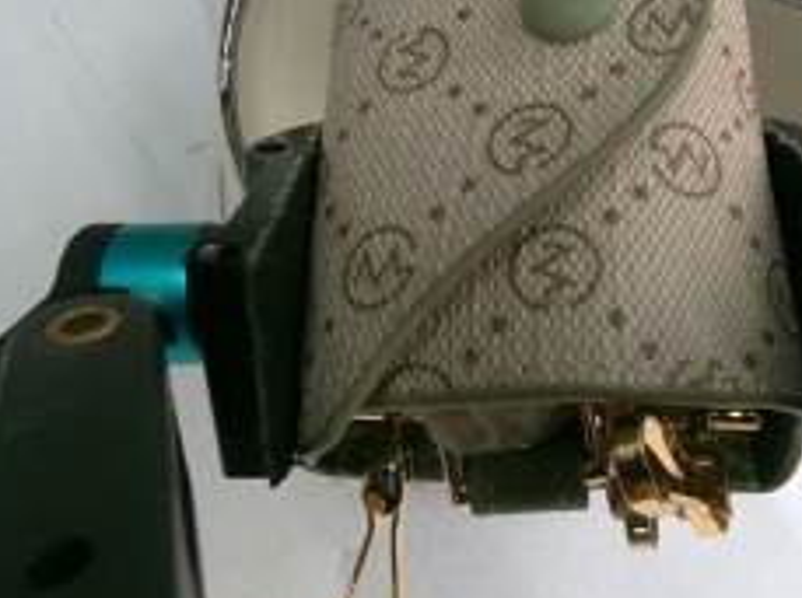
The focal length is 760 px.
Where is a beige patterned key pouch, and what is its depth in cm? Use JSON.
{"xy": [548, 281], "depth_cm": 8.3}
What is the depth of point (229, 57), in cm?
13.7
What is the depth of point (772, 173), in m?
0.098
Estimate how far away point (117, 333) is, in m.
0.070
